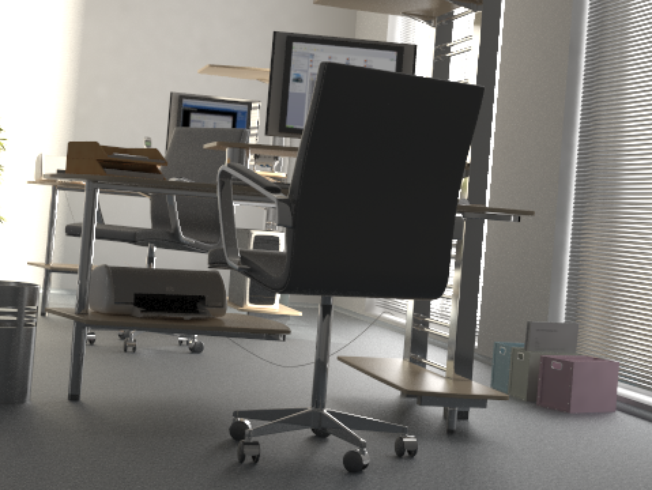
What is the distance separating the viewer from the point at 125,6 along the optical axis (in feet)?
27.6

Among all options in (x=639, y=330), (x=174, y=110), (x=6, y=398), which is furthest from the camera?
(x=174, y=110)

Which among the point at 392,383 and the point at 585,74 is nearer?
the point at 392,383

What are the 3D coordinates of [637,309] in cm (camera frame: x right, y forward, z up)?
(125, 479, -26)

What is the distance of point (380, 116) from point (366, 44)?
50.1 inches

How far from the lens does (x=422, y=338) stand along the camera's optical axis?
15.2ft

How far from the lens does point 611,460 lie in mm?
3612

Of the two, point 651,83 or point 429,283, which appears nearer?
point 429,283

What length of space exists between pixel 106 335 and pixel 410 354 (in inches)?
76.3

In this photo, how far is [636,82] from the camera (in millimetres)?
4916

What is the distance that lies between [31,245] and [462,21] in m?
3.37

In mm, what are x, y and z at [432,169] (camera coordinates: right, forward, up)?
(285, 3223, 203)

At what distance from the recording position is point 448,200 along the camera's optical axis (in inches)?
129

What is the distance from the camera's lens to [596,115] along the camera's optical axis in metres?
5.24

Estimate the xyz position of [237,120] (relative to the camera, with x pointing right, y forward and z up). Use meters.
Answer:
(-0.51, 7.00, 0.72)

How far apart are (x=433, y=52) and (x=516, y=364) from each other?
1.30m

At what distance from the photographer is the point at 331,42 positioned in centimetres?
429

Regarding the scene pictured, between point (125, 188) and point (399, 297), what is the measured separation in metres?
1.13

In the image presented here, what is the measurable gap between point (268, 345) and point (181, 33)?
10.6 ft

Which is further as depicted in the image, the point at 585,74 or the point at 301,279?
the point at 585,74

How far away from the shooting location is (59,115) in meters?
8.34

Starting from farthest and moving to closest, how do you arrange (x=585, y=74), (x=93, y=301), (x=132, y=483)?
(x=585, y=74)
(x=93, y=301)
(x=132, y=483)

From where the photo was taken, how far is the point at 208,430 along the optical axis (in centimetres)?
362
